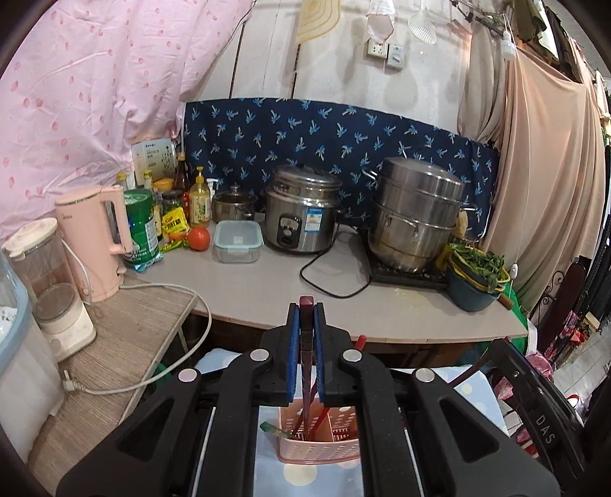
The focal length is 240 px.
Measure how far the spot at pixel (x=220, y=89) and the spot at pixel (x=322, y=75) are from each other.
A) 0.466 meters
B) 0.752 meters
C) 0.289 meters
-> A
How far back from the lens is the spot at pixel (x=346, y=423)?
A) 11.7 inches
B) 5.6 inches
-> A
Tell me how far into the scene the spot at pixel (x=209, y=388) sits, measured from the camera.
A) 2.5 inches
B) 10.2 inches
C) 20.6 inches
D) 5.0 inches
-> A
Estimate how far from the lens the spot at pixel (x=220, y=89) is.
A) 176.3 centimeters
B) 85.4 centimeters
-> B
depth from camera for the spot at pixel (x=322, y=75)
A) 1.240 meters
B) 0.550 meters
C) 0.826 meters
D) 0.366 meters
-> C
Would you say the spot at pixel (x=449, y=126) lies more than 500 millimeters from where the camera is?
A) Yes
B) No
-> A
